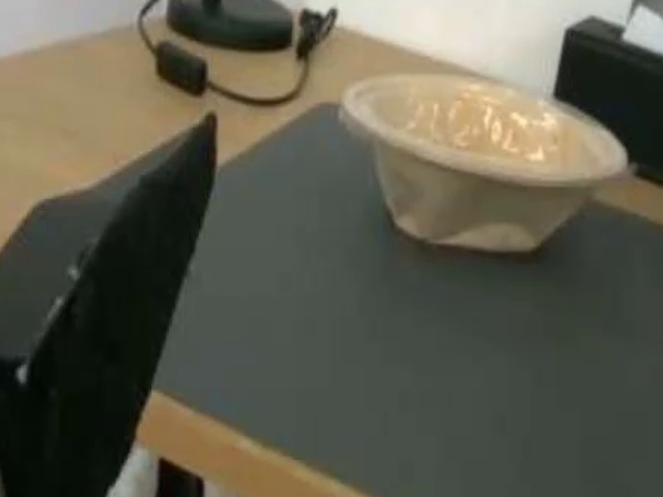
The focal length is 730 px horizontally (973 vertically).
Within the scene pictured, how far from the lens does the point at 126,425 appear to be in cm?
10.6

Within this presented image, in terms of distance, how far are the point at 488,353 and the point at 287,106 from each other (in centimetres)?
34.3

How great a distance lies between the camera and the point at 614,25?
77.7 centimetres

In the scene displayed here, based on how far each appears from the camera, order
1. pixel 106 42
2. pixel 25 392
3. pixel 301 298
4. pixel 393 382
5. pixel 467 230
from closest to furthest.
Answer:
pixel 25 392, pixel 393 382, pixel 301 298, pixel 467 230, pixel 106 42

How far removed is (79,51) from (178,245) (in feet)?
2.145

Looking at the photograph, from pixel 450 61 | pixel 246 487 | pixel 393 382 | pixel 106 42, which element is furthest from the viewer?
pixel 450 61

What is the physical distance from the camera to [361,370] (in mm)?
390

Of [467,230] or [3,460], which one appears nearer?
[3,460]

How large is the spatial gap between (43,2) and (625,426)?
0.967m

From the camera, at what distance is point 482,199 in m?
0.471

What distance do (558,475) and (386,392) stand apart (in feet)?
0.300

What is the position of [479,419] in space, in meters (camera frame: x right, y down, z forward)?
(0.077, 0.066, 0.371)

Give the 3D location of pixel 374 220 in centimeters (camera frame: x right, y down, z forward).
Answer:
(3.3, -1.6, 53.1)

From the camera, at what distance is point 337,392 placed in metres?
0.372

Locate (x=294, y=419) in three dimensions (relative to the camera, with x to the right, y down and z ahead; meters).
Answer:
(-0.016, 0.060, 0.353)

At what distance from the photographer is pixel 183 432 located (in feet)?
1.150

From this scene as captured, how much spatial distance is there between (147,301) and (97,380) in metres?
0.015

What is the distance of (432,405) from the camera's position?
0.373 m

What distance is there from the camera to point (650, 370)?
16.73 inches

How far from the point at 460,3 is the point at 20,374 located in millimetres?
906

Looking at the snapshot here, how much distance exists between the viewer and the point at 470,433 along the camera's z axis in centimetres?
36.0

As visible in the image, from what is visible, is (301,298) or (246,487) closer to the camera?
(246,487)

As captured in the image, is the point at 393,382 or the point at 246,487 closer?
the point at 246,487
